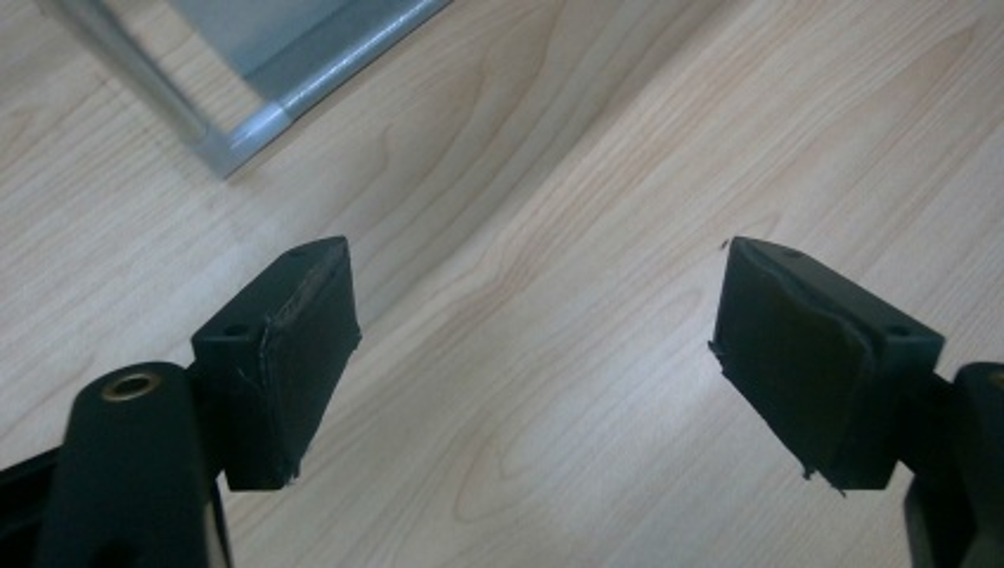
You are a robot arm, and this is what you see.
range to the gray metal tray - 20.7 centimetres.
